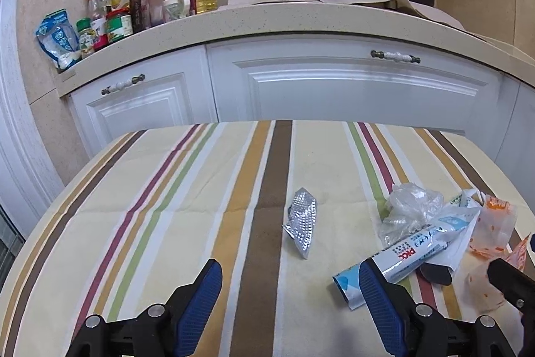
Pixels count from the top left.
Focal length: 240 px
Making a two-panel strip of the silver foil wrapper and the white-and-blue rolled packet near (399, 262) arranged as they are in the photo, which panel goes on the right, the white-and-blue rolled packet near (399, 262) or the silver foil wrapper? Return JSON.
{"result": "the white-and-blue rolled packet"}

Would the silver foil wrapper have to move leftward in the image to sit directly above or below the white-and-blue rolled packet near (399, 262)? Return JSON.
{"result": "no"}

